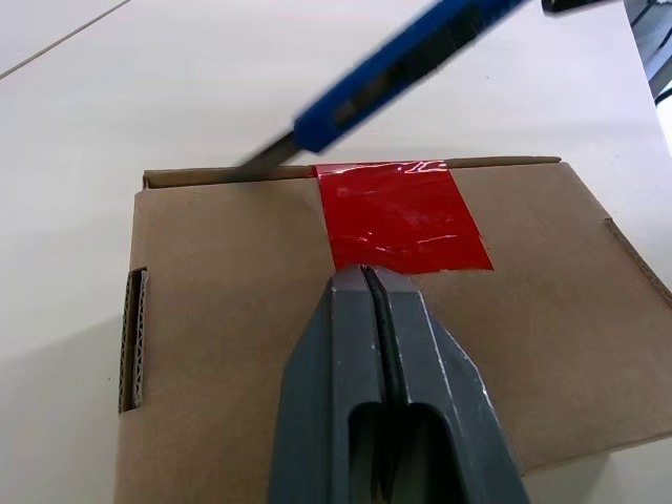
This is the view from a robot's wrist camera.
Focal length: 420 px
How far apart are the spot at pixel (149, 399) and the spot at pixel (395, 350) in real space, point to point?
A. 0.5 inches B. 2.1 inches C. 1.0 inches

B. 2.1 inches

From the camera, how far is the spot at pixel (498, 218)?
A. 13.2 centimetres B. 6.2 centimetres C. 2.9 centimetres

A. 13.2 centimetres

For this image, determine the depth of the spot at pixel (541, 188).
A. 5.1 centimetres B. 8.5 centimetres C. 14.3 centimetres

C. 14.3 centimetres

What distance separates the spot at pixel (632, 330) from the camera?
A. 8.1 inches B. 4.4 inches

B. 4.4 inches

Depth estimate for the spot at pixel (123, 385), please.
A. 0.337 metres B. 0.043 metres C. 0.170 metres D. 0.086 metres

D. 0.086 metres

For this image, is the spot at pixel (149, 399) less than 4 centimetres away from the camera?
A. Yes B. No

B. No

